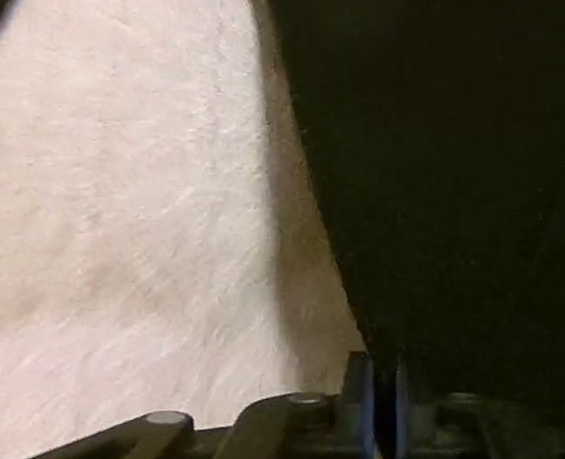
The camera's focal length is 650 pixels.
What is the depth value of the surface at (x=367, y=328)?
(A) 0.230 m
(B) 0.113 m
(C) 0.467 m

(A) 0.230 m

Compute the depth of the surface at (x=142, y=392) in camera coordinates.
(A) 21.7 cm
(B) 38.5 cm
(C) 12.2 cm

(A) 21.7 cm

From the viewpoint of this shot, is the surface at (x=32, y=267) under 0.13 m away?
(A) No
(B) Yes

(A) No

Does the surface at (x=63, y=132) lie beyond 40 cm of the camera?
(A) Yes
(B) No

(B) No

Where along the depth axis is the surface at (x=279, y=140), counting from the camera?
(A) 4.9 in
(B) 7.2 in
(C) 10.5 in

(C) 10.5 in

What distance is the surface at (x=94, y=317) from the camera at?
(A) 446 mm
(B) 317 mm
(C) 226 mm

(C) 226 mm

